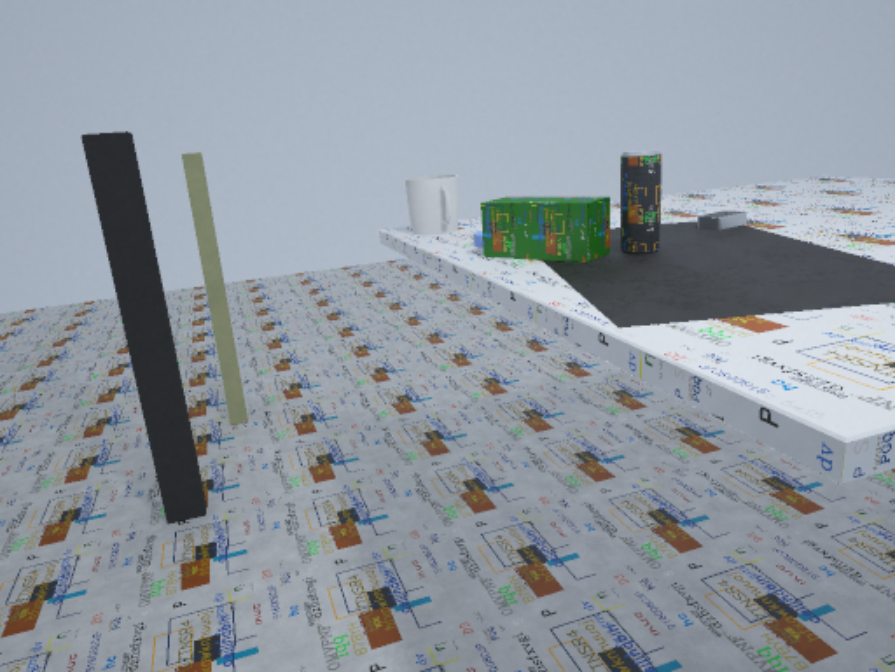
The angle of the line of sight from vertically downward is 73 degrees.
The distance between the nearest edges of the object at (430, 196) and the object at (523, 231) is 19.8cm.
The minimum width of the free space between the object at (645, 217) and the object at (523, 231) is 1.5cm.
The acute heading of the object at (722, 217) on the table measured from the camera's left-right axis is 33 degrees.
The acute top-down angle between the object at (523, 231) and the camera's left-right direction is 37 degrees.
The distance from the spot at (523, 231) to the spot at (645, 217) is 16.2cm.
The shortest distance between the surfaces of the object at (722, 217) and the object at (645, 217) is 17.4cm.
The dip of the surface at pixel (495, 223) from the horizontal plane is 90 degrees.
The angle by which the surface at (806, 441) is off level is 90 degrees.
